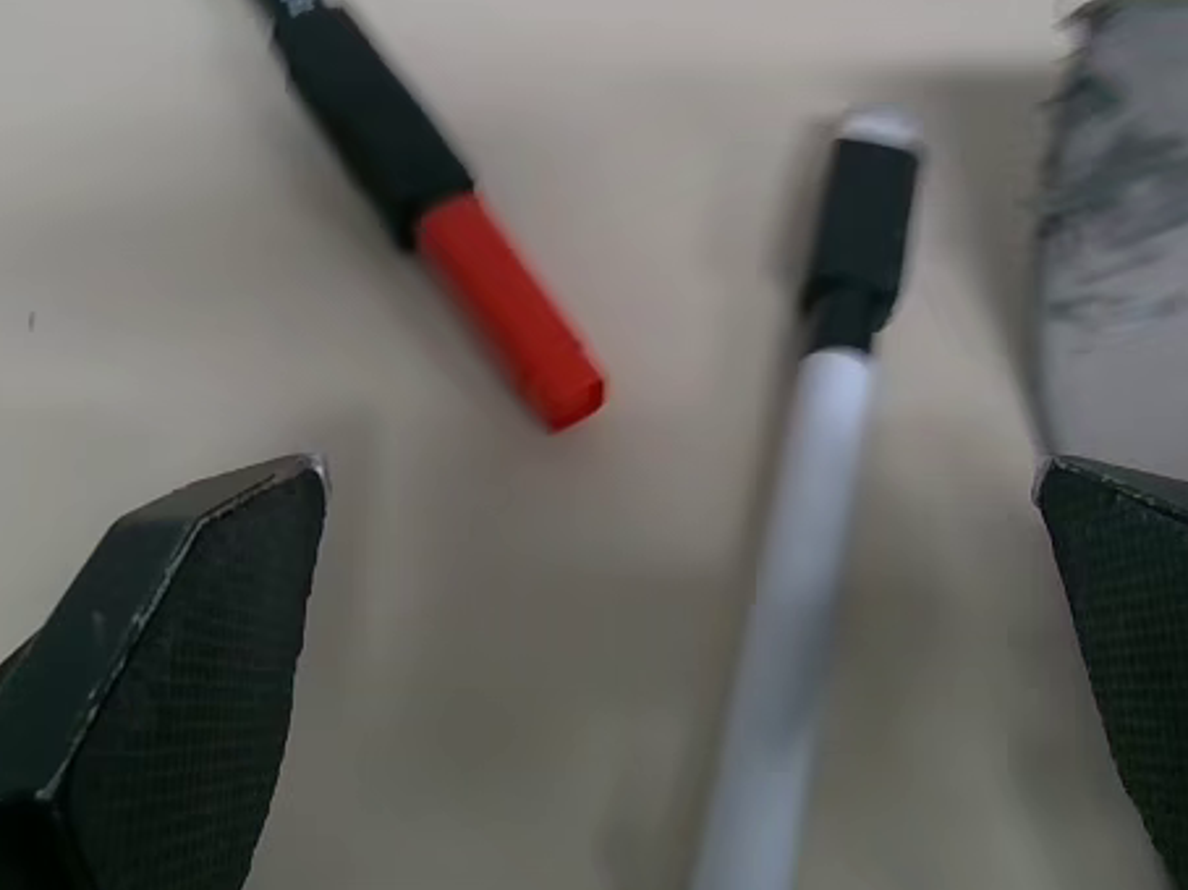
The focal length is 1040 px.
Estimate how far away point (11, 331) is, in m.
0.130
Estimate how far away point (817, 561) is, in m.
0.115
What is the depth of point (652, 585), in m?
0.115
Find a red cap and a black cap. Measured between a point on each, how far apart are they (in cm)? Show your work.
Red cap: at (511, 312), depth ≈ 12.3 cm
Black cap: at (862, 234), depth ≈ 13.0 cm
Gap in the image plane ≈ 4.5 cm
Depth gap = 13.0 − 12.3 = 0.7 cm
Total distance = √(gap in the image plane² + depth gap²) = √(4.5² + 0.7²) = 4.6 cm
